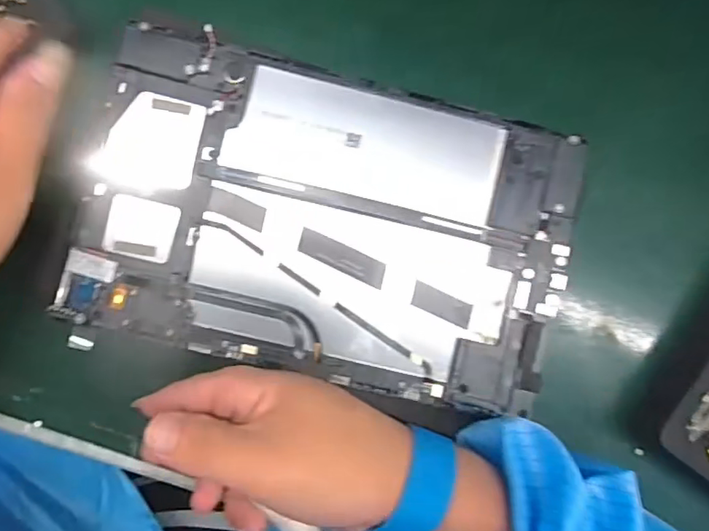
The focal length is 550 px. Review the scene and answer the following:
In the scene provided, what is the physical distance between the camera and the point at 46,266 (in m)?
0.253

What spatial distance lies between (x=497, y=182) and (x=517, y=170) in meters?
0.012

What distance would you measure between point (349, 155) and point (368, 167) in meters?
0.011

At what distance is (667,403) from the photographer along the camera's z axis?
30.3 centimetres

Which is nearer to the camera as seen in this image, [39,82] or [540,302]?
[39,82]

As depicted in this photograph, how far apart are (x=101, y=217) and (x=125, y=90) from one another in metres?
0.063

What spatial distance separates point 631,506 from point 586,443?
8.2 centimetres

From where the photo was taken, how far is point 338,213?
272mm

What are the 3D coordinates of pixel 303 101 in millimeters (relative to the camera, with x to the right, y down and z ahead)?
(-26, -83, 273)

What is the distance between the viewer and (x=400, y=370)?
280 mm

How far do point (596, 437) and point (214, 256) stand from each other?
0.232 m

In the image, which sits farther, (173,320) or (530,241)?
(530,241)

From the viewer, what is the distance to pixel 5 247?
0.207 meters

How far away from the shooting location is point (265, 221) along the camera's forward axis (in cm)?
26.7

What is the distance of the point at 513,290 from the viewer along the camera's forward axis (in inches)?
11.30

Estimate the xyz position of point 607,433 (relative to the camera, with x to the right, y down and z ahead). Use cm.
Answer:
(13.7, 9.2, 32.1)

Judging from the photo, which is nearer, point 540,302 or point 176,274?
point 176,274

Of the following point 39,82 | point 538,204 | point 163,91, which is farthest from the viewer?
point 538,204

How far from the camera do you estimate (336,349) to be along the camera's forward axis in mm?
273

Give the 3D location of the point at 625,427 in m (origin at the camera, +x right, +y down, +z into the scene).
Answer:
(0.145, 0.087, 0.317)

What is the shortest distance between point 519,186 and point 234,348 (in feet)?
0.542

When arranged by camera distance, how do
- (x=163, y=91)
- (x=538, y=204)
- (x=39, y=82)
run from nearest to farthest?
(x=39, y=82) < (x=163, y=91) < (x=538, y=204)

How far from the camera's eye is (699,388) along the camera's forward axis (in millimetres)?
298
